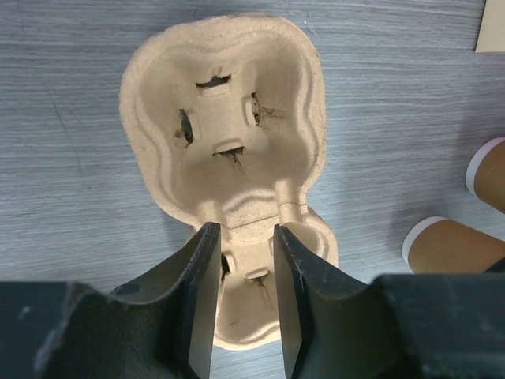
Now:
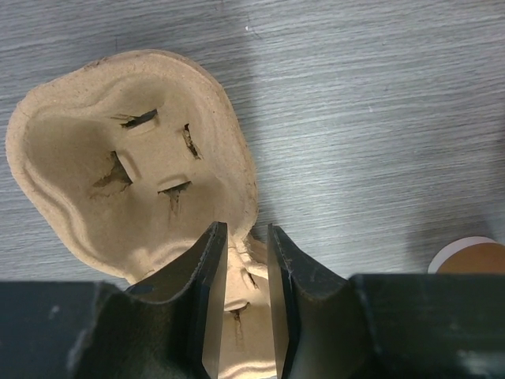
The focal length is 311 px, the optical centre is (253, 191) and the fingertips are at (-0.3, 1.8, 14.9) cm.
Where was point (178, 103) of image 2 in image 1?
[251, 72]
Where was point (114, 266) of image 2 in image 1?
[189, 213]
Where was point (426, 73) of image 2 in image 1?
[420, 80]
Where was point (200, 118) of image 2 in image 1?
[296, 79]
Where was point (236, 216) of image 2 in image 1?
[306, 170]
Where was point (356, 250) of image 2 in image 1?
[354, 225]
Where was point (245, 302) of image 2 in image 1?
[267, 270]
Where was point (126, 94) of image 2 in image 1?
[243, 48]
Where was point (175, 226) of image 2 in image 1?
[245, 178]
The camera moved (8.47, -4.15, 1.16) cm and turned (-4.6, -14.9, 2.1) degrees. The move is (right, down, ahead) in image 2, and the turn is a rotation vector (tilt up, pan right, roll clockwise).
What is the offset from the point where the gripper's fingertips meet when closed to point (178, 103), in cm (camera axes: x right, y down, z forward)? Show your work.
Match in image 1: (251, 72)
Lens distortion: small
Without the rotation = (251, 72) rotated by (4.6, 14.9, -2.1) degrees = (330, 37)
Parallax in x = 330 − 178 = 152 px
Pixels from centre = 330 − 253 = 77 px
Depth = (focal length × move right − pixels from centre × move ahead) / parallax = (311 × 8.47 − 77 × 1.16) / 152 = (2634.17 − 89.32) / 152 = 2544.85 / 152 = 16.7 cm
Right of the camera = (x − centre x) × depth / focal length = (178 − 253) × 16.7 / 311 = -4.0 cm
Down from the camera = (y − centre y) × depth / focal length = (103 − 191) × 16.7 / 311 = -4.7 cm
Offset = (right, down, depth) − fingertips = (-4.0, -4.7, 16.7) − (-0.3, 1.8, 14.9) = (-3.7, -6.5, 1.8) cm
Between the fingers? no
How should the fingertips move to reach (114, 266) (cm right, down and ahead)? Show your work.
Match in image 1: (189, 213)
Lens distortion: small
Without the rotation = (189, 213) rotated by (4.6, 14.9, -2.1) degrees = (271, 188)
Parallax in x = 271 − 114 = 157 px
Pixels from centre = 271 − 253 = 18 px
Depth = (focal length × move right − pixels from centre × move ahead) / parallax = (311 × 8.47 − 18 × 1.16) / 157 = (2634.17 − 20.88) / 157 = 2613.29 / 157 = 16.6 cm
Right of the camera = (x − centre x) × depth / focal length = (114 − 253) × 16.6 / 311 = -7.4 cm
Down from the camera = (y − centre y) × depth / focal length = (266 − 191) × 16.6 / 311 = 4.0 cm
Offset = (right, down, depth) − fingertips = (-7.4, 4.0, 16.6) − (-0.3, 1.8, 14.9) = (-7.1, 2.2, 1.7) cm
Between the fingers? no
